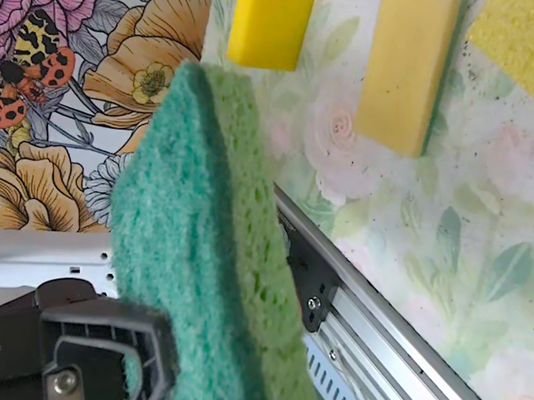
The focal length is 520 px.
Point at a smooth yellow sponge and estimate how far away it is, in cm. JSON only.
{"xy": [272, 11], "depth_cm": 49.2}
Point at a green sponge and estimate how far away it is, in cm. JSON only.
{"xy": [199, 240], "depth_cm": 11.1}
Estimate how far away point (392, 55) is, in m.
0.409
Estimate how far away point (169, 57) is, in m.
0.734
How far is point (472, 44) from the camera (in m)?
0.378
